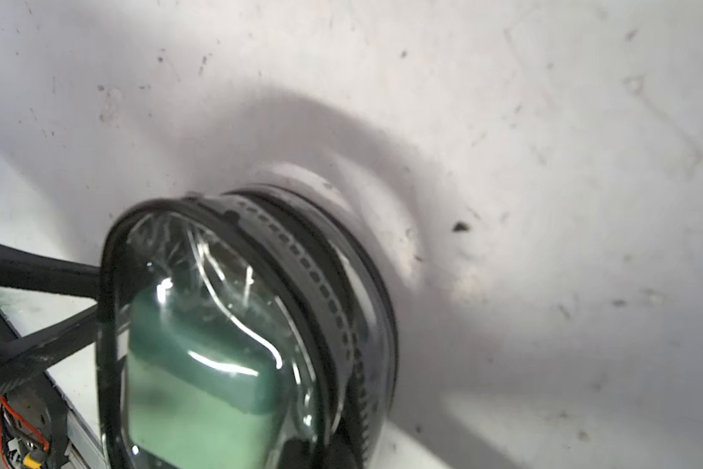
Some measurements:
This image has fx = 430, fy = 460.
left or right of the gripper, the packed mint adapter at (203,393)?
Left

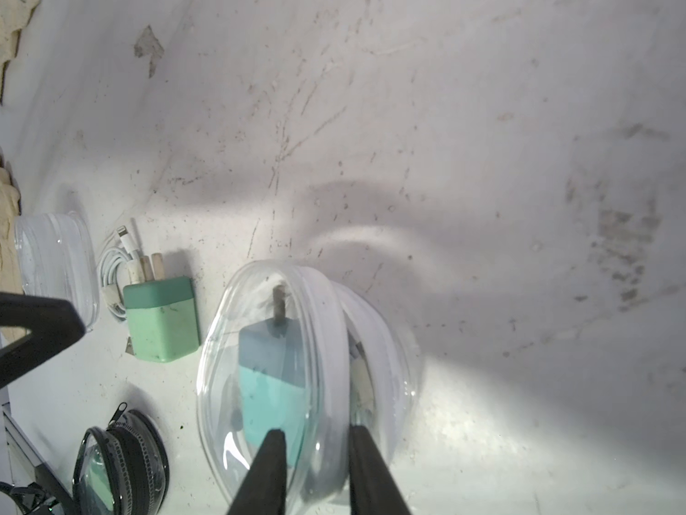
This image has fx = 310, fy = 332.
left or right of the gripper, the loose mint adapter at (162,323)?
Left

